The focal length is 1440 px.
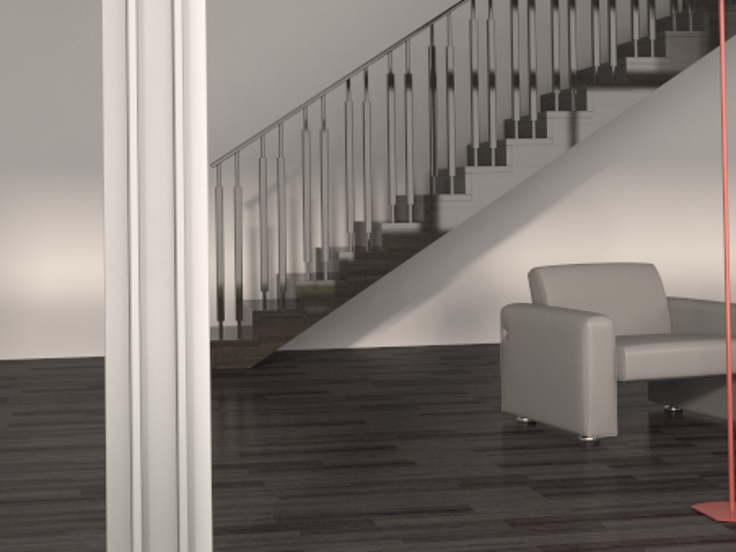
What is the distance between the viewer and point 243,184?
995cm

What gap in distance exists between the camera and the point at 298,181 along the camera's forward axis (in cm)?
1002

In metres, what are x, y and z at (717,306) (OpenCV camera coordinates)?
(1.58, 0.14, 6.55)

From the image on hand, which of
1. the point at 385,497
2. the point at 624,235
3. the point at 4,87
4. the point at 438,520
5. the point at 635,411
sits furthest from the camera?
the point at 624,235

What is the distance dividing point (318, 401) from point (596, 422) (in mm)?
1869

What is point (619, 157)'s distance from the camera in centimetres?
1045

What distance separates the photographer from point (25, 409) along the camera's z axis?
24.2 ft

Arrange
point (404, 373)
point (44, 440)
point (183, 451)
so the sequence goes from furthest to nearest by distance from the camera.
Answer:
point (404, 373) → point (44, 440) → point (183, 451)

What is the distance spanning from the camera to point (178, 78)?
3126 millimetres

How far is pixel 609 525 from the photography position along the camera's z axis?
4.63m

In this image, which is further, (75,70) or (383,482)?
(75,70)

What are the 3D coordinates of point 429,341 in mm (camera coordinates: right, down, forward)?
(430, 455, 10247)

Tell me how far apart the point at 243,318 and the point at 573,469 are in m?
4.34

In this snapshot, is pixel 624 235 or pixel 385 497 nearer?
pixel 385 497

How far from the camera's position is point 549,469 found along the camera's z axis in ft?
18.3

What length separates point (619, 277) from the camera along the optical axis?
22.5 ft

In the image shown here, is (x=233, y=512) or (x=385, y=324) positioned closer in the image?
(x=233, y=512)

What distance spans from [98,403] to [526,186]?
3.96 m

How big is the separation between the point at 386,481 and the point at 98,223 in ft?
16.1

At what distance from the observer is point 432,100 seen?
916 centimetres

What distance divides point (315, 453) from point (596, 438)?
1.20 meters

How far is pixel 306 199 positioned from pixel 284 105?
1188 millimetres

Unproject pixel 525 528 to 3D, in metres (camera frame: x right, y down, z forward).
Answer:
(0.49, 0.79, 4.61)
